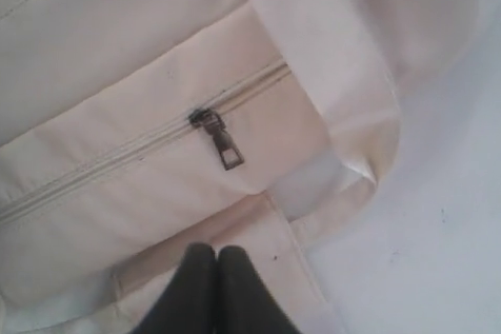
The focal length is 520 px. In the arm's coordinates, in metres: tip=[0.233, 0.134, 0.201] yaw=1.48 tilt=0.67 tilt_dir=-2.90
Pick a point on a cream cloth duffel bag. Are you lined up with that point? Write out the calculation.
Cream cloth duffel bag: at (123, 90)
Where the gripper would land if it went straight down: (292, 290)
Offset right in the image ≈ -0.073 m
Offset up in the image ≈ 0.095 m
Image right, in the arm's axes = (cos(yaw), sin(yaw)) = (cos(1.48), sin(1.48)) = (0.091, 0.996)
Image up, in the arm's axes = (-sin(yaw), cos(yaw)) = (-0.996, 0.091)
Move = offset right * image right + offset up * image up = -0.073 * (0.091, 0.996) + 0.095 * (-0.996, 0.091) = (-0.101, -0.064) m
Target = tip + move = (0.233, 0.134) + (-0.101, -0.064) = (0.132, 0.070) m
Distance to move = sqrt((-0.101)^2 + (-0.064)^2) = 0.120 m
Lined up (within 0.02 m)? 0.120 >= 0.02, so no
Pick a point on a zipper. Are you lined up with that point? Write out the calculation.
Zipper: at (207, 117)
Where the gripper would land if it went straight down: (292, 290)
Offset right in the image ≈ -0.033 m
Offset up in the image ≈ 0.083 m
Image right, in the arm's axes = (cos(yaw), sin(yaw)) = (cos(1.48), sin(1.48)) = (0.091, 0.996)
Image up, in the arm's axes = (-sin(yaw), cos(yaw)) = (-0.996, 0.091)
Move = offset right * image right + offset up * image up = -0.033 * (0.091, 0.996) + 0.083 * (-0.996, 0.091) = (-0.086, -0.025) m
Target = tip + move = (0.233, 0.134) + (-0.086, -0.025) = (0.147, 0.109) m
Distance to move = sqrt((-0.086)^2 + (-0.025)^2) = 0.090 m
Lined up (within 0.02 m)? 0.090 >= 0.02, so no
